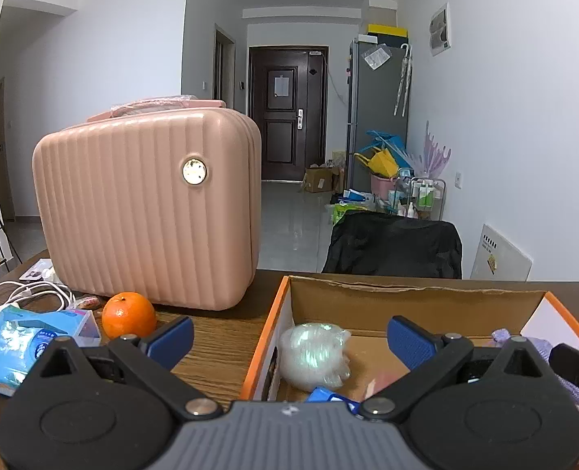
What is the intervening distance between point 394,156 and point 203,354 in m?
2.37

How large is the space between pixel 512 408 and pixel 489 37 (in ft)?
5.51

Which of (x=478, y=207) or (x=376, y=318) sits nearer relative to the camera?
(x=376, y=318)

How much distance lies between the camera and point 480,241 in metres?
1.26

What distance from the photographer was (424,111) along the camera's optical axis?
209.4 cm

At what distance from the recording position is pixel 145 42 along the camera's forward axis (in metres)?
2.04

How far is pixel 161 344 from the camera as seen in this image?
0.10 metres

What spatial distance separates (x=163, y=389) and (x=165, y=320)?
306mm

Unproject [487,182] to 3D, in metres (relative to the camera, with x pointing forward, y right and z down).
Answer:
(1.224, 0.950, -0.262)

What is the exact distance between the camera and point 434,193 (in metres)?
1.69

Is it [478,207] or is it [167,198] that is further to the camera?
[478,207]

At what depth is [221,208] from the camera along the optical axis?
29.4cm

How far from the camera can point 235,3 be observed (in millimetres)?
3144

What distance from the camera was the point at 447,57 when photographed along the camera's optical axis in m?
1.54

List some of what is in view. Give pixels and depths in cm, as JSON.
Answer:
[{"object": "crumpled plastic wad", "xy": [314, 356], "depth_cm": 22.7}, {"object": "cardboard box", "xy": [375, 297], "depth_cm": 30.5}]

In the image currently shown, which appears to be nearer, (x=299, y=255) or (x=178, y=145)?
(x=178, y=145)

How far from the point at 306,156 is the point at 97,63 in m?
3.21

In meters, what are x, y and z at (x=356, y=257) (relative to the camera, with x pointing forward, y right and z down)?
(1.110, 0.250, 0.083)
